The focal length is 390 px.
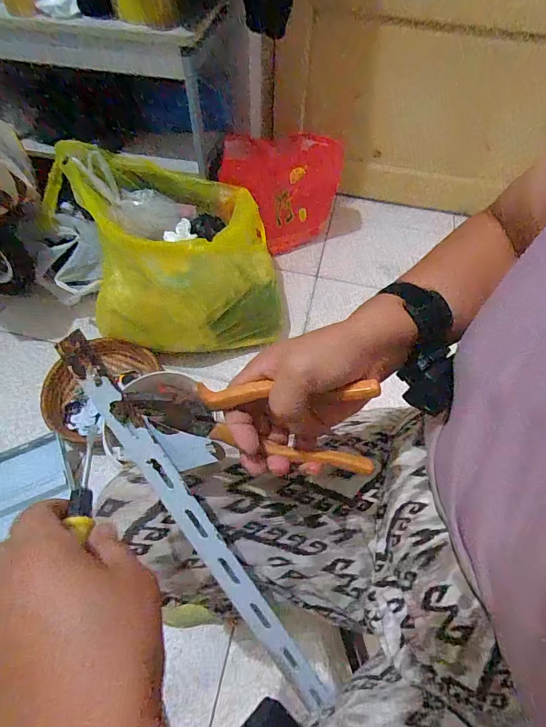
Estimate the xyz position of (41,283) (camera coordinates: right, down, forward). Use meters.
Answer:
(-0.610, -0.210, 1.017)

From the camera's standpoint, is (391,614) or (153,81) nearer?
(391,614)

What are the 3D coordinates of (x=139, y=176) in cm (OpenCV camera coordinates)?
(-32.7, -45.7, 94.2)

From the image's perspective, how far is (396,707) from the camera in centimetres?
29.5

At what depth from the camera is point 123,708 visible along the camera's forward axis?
14.4cm

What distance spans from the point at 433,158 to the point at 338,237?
0.372 m

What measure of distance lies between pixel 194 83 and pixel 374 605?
972 mm

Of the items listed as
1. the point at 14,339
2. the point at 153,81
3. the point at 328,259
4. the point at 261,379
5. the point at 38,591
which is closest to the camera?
the point at 38,591

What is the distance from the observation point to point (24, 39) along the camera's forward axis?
75.9 cm

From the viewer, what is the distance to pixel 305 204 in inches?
43.45

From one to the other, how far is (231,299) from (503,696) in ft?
2.469

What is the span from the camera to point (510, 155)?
1189 mm

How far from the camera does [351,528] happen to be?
362 mm

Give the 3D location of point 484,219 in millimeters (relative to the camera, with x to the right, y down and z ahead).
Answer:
(185, -126, 336)

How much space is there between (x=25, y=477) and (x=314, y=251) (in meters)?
0.955

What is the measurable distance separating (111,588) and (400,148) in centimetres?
130.8

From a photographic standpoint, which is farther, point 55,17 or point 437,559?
point 55,17

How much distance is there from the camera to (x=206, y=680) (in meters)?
0.648

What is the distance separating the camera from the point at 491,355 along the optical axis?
25.1cm

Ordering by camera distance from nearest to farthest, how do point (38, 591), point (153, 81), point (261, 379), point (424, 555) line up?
1. point (38, 591)
2. point (261, 379)
3. point (424, 555)
4. point (153, 81)

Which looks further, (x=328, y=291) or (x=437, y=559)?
(x=328, y=291)

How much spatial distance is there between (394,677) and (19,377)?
96.9 centimetres

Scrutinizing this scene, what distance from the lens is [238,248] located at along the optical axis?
2.813ft
